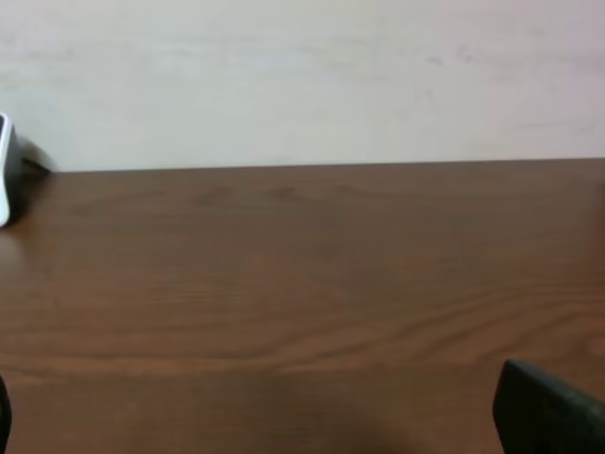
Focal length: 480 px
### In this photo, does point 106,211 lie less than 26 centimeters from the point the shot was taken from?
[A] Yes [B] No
[B] No

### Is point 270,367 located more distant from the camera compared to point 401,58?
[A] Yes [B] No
[B] No

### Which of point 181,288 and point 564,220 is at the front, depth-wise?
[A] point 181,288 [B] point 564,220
[A] point 181,288

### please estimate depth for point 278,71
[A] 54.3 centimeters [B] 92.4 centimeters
[A] 54.3 centimeters

